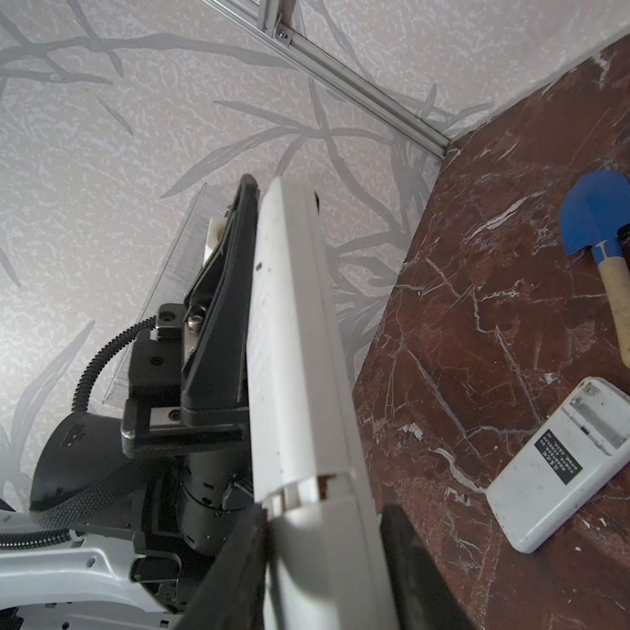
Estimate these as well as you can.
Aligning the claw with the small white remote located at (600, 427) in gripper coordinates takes 20 centimetres to the right and 9 centimetres down.
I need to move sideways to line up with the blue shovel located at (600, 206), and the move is 26 centimetres to the right.
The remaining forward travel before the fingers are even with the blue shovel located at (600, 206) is 27 centimetres.
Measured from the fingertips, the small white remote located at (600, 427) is 25 centimetres away.
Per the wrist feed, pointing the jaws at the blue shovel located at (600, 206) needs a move up.
